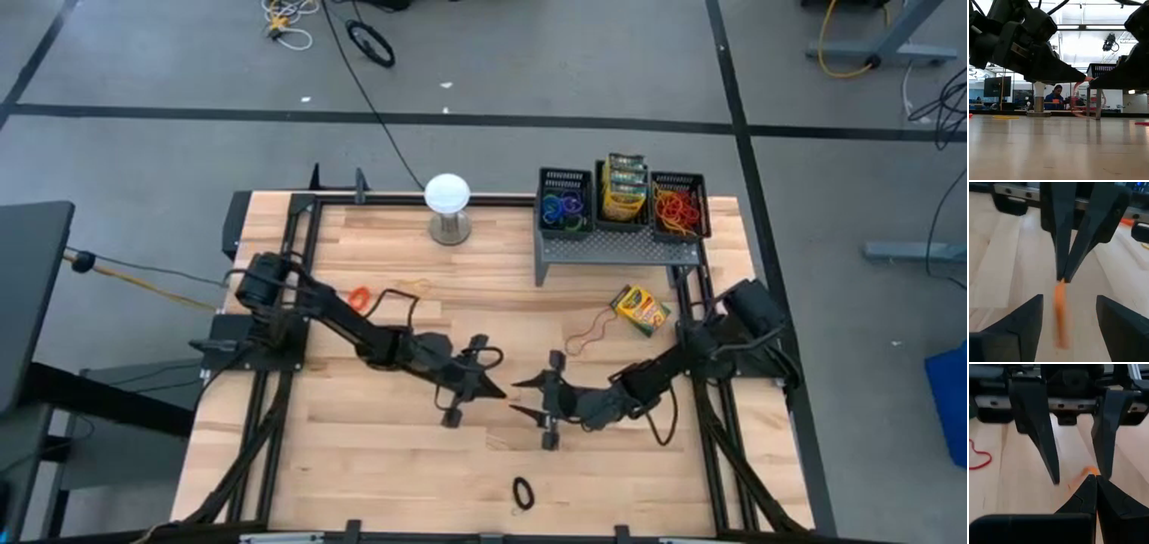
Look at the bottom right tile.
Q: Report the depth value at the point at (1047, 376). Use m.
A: 0.150 meters.
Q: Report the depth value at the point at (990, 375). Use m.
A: 0.137 meters.
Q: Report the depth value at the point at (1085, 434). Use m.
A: 0.291 meters.
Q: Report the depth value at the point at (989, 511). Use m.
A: 0.193 meters.
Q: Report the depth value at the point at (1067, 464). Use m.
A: 0.237 meters.
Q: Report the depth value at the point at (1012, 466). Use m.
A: 0.245 meters.
